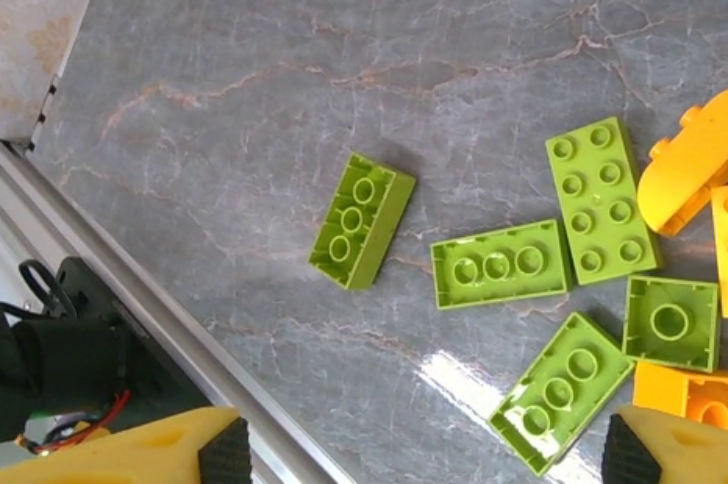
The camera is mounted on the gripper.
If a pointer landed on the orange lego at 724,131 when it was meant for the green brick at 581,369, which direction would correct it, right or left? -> left
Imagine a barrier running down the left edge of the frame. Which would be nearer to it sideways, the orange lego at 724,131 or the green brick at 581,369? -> the green brick
